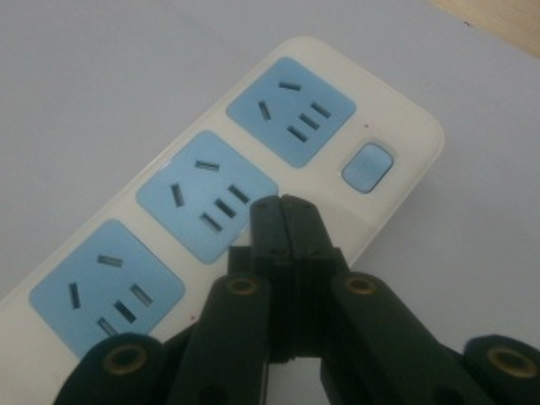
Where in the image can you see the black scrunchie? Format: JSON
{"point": null}
Estimate how far from the lens the strip at (144,253) is. In cm, please. Round it. Format: JSON
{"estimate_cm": 11}
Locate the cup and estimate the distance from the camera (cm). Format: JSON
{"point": null, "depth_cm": null}
Give a pixel on a blue switch, and its distance along the optical axis in cm. Format: JSON
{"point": [367, 167], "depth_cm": 12}
